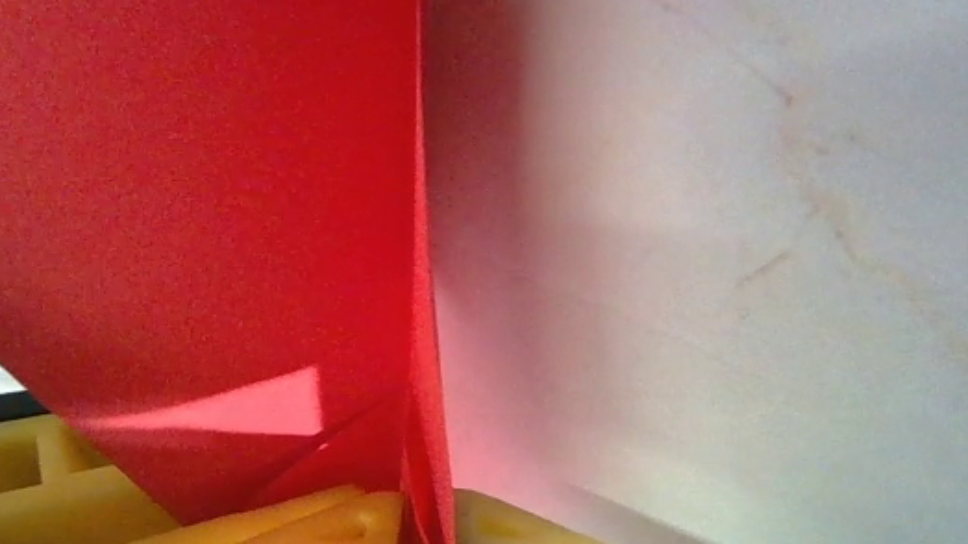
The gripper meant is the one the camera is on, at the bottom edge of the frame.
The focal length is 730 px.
<question>I need to know whether the paper plane at (139,119) is less than 5 inches from the hand's fingertips. Return a boolean.</question>
<answer>True</answer>
